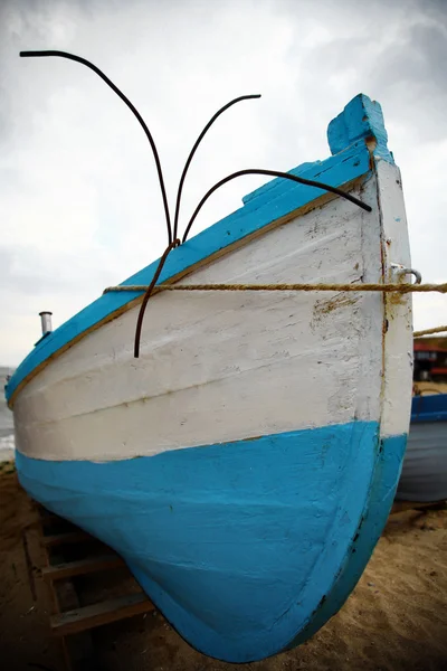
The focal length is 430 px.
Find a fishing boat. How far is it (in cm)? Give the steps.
Pixel: (239, 404)
Endpoints: (154, 601), (369, 100)
Apparent size = √((369 − 154)² + (601 − 100)²) = 545 px
Actual size ≈ 170.0 cm
Distance from the camera = focal length × actual size ÷ apparent size = 430 × 170.0 ÷ 545 = 134.1 cm
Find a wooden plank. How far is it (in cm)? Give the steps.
Pixel: (100, 614)
Endpoints: (51, 627), (151, 602)
Apparent size = √((151 − 51)² + (627 − 602)²) = 103 px
Actual size ≈ 45.0 cm
Distance from the camera = focal length × actual size ÷ apparent size = 430 × 45.0 ÷ 103 = 187.9 cm
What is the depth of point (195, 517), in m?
1.458
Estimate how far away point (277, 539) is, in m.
1.281
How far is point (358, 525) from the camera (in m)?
1.152
